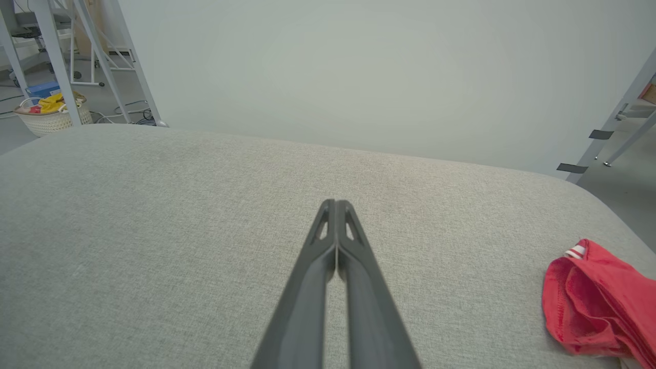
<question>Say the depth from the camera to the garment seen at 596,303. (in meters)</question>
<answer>0.205</answer>
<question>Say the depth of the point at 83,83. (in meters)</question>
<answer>1.867</answer>
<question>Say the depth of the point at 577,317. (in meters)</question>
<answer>0.207</answer>
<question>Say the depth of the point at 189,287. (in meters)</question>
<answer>0.232</answer>
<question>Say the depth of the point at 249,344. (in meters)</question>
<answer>0.199</answer>
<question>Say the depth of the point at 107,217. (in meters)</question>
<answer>0.297</answer>
